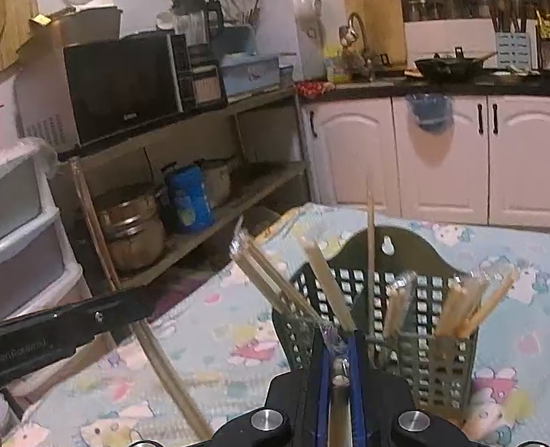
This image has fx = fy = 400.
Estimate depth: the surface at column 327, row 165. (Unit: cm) 186.8
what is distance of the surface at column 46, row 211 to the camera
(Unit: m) 0.857
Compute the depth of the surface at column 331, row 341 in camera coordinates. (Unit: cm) 11.8
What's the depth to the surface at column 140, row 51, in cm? 102.4
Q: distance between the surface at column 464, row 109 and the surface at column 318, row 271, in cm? 147.0
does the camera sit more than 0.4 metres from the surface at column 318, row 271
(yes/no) No
